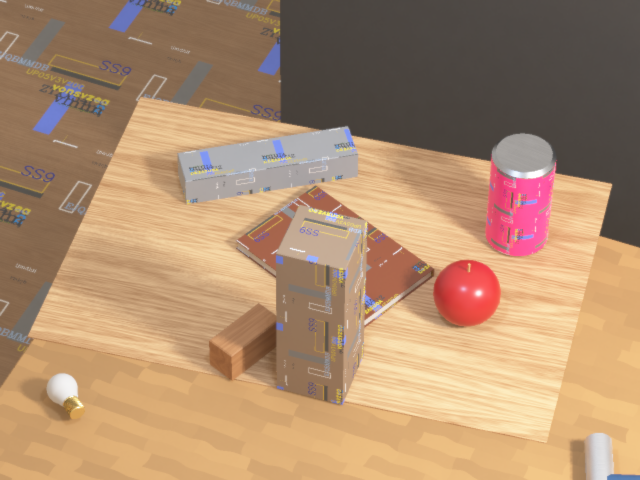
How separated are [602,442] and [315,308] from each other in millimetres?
305

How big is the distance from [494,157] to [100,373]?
455 millimetres

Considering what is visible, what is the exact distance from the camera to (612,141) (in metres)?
2.793

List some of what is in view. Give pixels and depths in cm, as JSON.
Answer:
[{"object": "bulb", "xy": [65, 394], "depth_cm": 230.7}, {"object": "can", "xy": [520, 194], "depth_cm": 240.4}]

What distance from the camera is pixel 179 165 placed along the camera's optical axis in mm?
2529

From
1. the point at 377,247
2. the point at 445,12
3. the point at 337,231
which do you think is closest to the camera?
the point at 337,231

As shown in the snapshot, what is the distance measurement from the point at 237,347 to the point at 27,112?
1.276m

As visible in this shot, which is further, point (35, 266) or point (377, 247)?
point (35, 266)

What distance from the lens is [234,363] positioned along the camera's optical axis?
91.89 inches

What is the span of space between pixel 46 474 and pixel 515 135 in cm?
59.2

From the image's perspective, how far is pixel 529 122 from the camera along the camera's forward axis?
9.272 ft

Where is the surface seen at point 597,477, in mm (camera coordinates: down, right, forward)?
(225, 263, 2237)

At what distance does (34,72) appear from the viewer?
11.754 ft

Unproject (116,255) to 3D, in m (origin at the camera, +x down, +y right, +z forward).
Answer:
(0.016, -0.213, 2.471)

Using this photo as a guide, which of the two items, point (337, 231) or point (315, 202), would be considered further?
point (315, 202)

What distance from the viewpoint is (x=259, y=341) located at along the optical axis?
2.349m

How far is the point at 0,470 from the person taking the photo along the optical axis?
2271 millimetres

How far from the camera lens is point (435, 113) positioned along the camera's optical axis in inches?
113.32
